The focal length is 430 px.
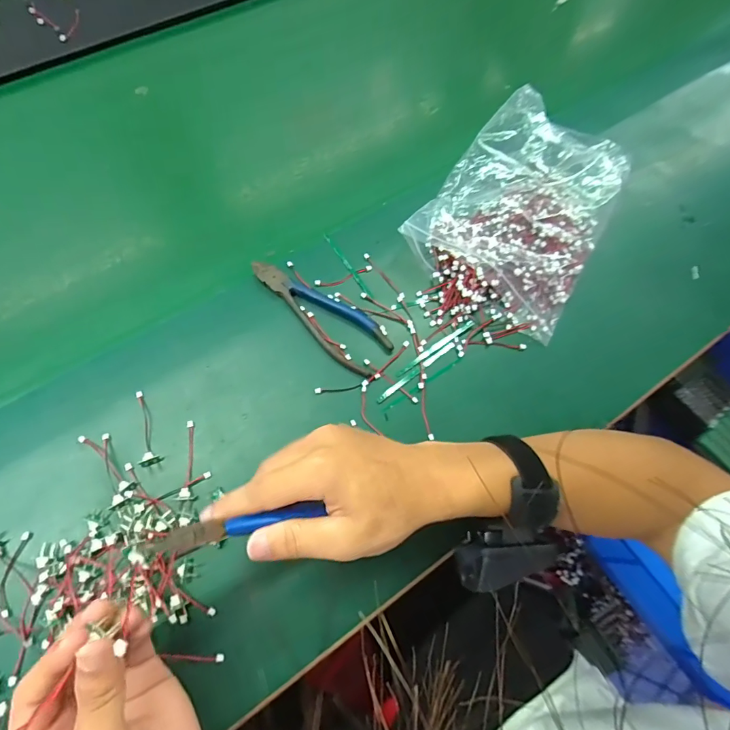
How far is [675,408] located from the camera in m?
0.75

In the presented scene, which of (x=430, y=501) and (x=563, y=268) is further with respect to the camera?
(x=563, y=268)

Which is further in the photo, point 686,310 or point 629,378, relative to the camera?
point 629,378

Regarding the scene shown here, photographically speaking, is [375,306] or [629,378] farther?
[629,378]

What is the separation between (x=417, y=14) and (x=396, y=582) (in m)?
0.75

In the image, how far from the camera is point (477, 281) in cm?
39.0

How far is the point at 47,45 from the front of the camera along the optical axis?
1.725 feet

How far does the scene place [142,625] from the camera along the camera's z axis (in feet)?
0.79

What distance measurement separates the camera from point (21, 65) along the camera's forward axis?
20.37 inches

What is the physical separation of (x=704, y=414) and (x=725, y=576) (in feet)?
1.92

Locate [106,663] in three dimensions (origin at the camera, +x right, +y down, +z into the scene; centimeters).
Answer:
(-13.1, 15.1, 21.7)

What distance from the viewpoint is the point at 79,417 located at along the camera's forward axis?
13.82 inches

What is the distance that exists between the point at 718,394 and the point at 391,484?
744 millimetres

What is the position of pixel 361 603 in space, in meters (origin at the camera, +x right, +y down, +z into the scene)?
(-0.003, 0.180, 0.323)

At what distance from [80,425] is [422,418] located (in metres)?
0.28

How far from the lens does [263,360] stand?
1.213 ft

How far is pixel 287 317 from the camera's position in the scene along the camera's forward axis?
0.38 meters

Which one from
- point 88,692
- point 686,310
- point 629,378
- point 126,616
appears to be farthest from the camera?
point 629,378

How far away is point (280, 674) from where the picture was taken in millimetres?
299

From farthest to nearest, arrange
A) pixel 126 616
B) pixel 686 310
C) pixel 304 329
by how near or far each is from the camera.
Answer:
pixel 686 310, pixel 304 329, pixel 126 616

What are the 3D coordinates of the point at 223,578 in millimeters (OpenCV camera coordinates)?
(-105, 158, 318)

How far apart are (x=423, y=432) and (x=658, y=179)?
0.43m

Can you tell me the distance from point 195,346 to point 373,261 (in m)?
0.18
